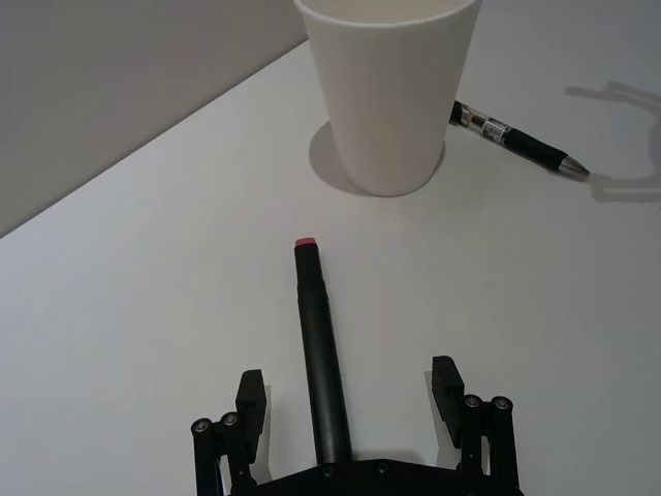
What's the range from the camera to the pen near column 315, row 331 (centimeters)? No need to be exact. 19
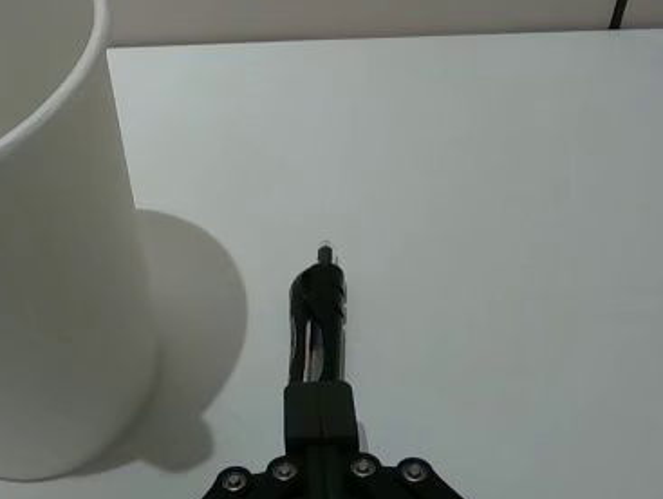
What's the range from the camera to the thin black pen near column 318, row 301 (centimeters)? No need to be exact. 20
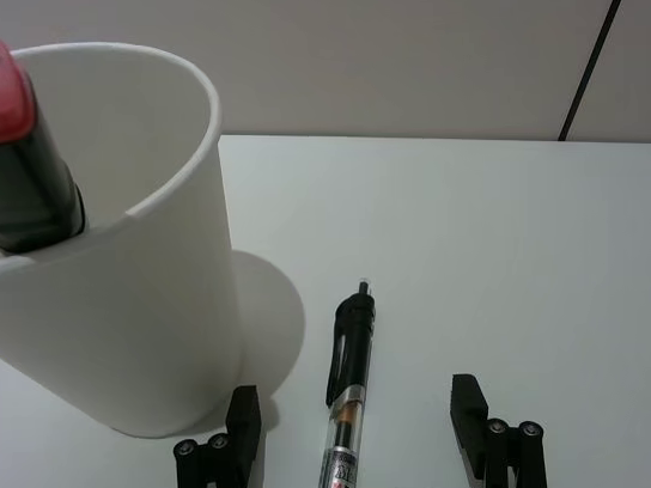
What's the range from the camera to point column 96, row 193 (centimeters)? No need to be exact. 16
